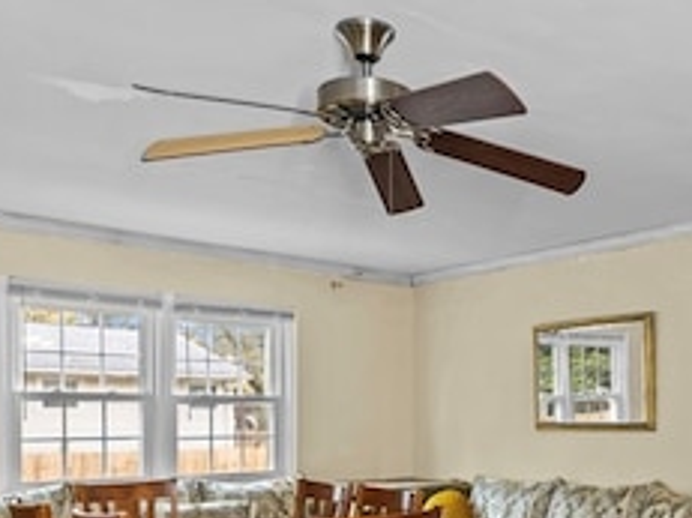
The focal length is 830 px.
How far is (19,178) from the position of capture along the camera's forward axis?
14.8 ft

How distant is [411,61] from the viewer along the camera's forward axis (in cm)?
275

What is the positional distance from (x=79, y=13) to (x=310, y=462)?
3.97 metres

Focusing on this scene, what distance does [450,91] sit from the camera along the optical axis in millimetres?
2126

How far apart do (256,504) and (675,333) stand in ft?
9.36

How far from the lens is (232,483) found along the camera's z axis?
571 centimetres

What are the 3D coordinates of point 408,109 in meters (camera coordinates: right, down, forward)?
(0.18, -0.38, 2.27)

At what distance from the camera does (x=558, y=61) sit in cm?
267

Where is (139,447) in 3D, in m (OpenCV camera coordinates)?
(-1.23, 1.21, 5.59)

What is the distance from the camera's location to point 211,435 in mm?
5846

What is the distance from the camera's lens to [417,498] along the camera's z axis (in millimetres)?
5575

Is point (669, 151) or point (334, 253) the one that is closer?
point (669, 151)

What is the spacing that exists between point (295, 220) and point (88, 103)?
1.71 m

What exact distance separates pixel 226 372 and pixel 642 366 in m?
2.82

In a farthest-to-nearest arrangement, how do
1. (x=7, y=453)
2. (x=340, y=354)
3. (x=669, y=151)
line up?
1. (x=340, y=354)
2. (x=7, y=453)
3. (x=669, y=151)

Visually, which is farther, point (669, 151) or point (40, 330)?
point (40, 330)

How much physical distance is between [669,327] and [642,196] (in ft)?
3.01

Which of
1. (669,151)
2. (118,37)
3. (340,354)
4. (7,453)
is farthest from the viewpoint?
(340,354)

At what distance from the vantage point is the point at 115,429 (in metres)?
5.52

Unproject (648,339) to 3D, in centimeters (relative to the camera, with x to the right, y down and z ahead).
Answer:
(176, 45, 462)

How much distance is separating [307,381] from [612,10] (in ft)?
14.0

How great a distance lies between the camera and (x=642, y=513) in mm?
4207
